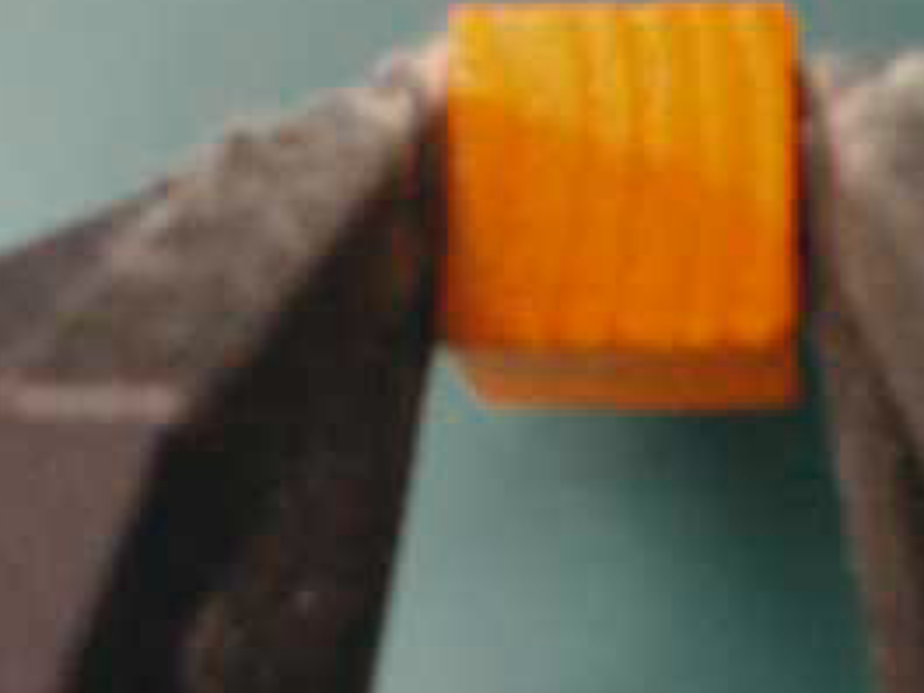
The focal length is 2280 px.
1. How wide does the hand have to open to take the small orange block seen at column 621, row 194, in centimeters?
2.1 centimeters
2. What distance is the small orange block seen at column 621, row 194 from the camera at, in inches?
5.4 inches
